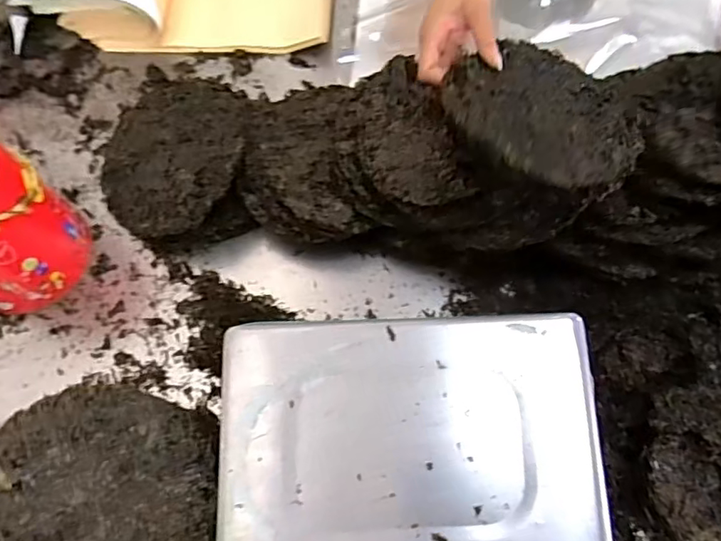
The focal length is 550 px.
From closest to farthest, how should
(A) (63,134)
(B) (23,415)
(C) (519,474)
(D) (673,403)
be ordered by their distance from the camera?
1. (C) (519,474)
2. (B) (23,415)
3. (D) (673,403)
4. (A) (63,134)

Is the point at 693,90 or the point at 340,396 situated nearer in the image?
the point at 340,396

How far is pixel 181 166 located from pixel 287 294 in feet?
0.662

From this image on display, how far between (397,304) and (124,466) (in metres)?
0.352

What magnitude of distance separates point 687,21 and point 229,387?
763 mm

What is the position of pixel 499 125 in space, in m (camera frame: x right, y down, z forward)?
(0.126, -0.127, 0.506)

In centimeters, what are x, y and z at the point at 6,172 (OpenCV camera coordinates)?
(-35.8, -9.5, 60.4)

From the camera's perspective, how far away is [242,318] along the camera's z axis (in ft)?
2.252

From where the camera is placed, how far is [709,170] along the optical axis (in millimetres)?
533

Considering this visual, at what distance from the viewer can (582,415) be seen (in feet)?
1.534

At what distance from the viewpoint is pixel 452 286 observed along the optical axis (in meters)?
0.695

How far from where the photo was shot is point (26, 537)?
44.3 cm

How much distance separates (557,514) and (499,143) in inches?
12.72

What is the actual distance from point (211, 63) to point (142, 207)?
254mm

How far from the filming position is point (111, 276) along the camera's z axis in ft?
2.384

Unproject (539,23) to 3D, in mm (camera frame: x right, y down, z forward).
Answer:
(267, -358, 848)

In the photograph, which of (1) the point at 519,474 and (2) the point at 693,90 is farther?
(2) the point at 693,90

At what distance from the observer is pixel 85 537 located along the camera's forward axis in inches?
17.94

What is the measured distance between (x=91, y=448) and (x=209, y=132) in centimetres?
40.2

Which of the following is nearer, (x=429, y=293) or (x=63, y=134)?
(x=429, y=293)

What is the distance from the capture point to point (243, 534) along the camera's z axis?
0.443 meters

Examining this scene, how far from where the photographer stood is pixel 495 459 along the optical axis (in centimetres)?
44.7

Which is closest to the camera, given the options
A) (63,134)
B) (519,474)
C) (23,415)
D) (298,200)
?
(519,474)
